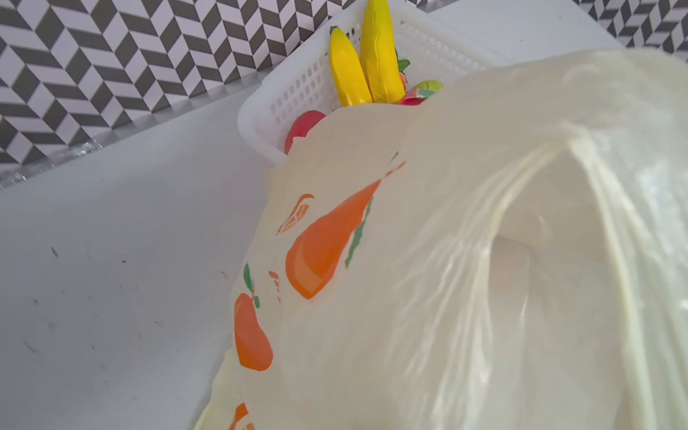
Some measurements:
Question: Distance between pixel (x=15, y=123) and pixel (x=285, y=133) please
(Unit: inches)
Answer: 12.2 in

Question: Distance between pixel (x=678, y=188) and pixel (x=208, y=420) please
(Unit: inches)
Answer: 15.5 in

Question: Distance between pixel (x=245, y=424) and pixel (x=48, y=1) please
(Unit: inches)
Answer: 17.1 in

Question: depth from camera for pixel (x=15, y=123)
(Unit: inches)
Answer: 18.8 in

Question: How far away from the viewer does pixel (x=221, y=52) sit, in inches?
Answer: 21.2 in

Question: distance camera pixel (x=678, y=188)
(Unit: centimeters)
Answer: 5.7 cm

